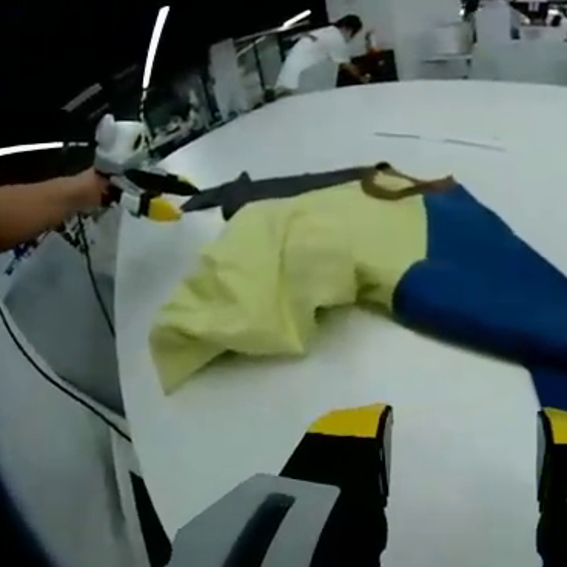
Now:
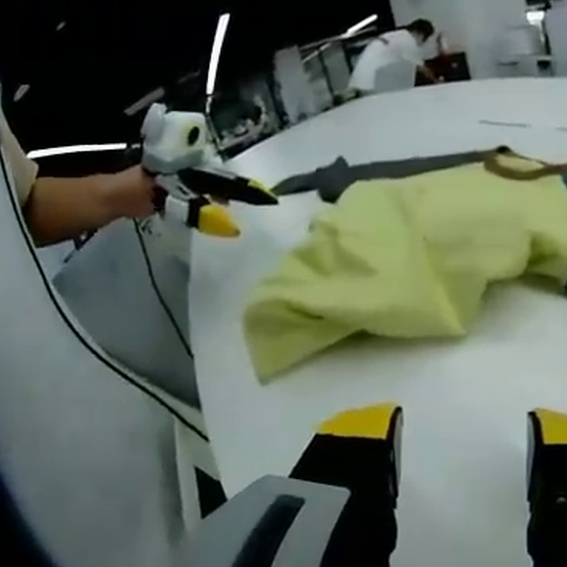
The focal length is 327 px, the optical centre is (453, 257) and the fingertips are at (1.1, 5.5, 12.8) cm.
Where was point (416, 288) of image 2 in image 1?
[268, 314]
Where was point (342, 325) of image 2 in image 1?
[214, 346]
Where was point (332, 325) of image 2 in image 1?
[207, 346]
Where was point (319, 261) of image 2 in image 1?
[201, 288]
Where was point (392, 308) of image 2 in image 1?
[247, 331]
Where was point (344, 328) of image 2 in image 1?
[215, 348]
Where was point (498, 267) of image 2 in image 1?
[326, 295]
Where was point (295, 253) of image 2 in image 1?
[184, 281]
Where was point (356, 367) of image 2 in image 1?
[229, 382]
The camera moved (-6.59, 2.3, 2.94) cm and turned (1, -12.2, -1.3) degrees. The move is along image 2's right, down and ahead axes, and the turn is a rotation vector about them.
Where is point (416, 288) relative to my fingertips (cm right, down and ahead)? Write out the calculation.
In image 1: (268, 314)
Lens distortion: too large to triangulate
Depth by eye: about 20.1 cm
Right of the camera = (x - centre x) * depth / focal length = (416 - 453) * 20.1 / 327 = -2.3 cm
Down from the camera = (y - centre y) * depth / focal length = (288 - 257) * 20.1 / 327 = 1.9 cm
Offset = (right, down, depth) - fingertips = (-2.3, 1.9, 20.1) - (1.1, 5.5, 12.8) = (-3.4, -3.6, 7.3) cm
Between the fingers? no
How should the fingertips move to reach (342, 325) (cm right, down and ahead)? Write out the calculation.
In image 1: (214, 346)
Lens distortion: too large to triangulate
Depth by eye: about 19.3 cm
Right of the camera: about -6.9 cm
Down from the camera: about 4.3 cm
Offset = (right, down, depth) - fingertips = (-6.9, 4.3, 19.3) - (1.1, 5.5, 12.8) = (-8.0, -1.2, 6.5) cm
Between the fingers? no
